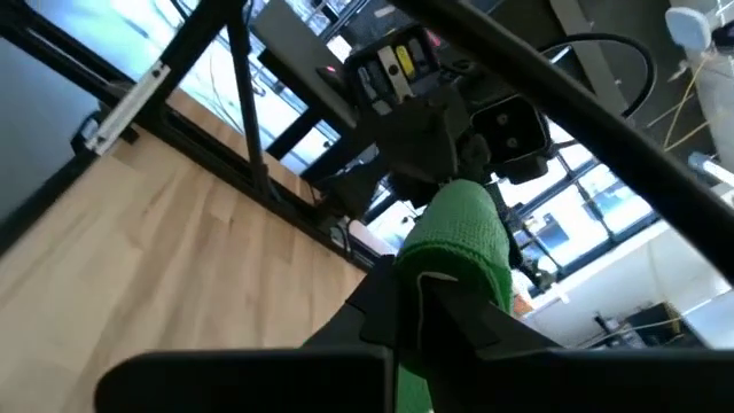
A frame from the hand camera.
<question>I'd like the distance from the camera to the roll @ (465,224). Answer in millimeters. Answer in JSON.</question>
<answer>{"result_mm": 99}</answer>
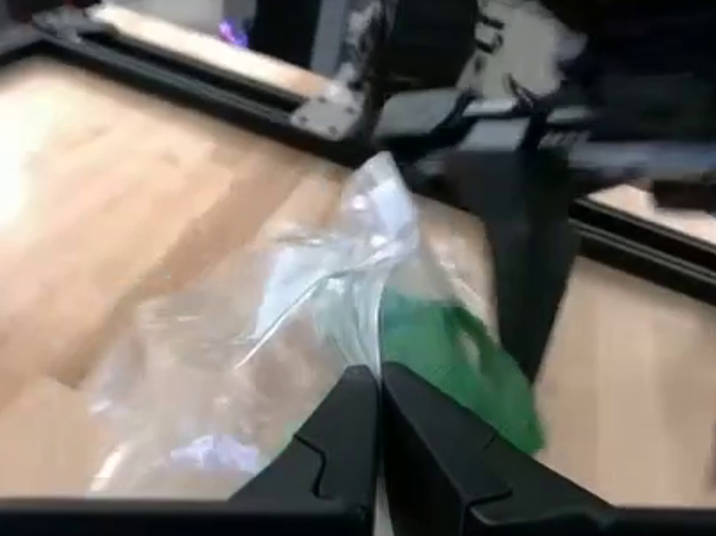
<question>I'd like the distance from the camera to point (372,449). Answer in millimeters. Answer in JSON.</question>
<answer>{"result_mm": 70}</answer>
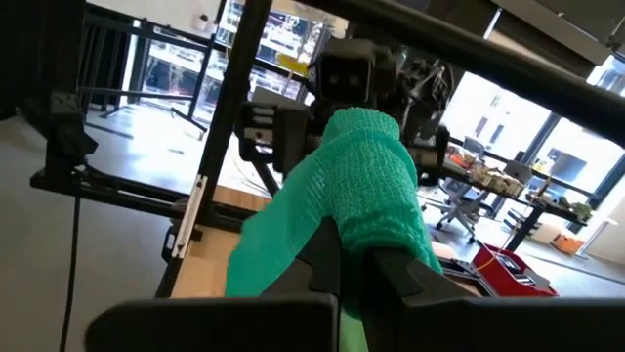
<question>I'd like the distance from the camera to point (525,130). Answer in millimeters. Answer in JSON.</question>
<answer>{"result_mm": 3594}</answer>
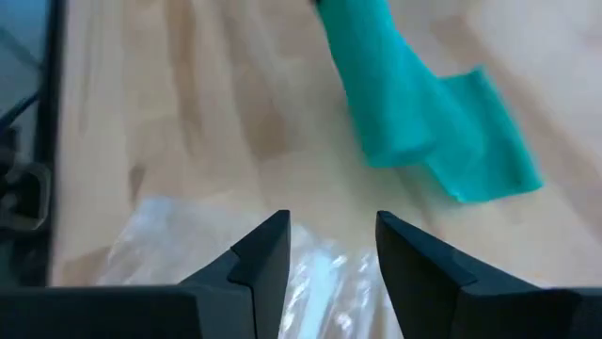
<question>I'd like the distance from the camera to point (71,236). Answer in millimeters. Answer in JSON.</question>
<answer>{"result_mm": 197}</answer>
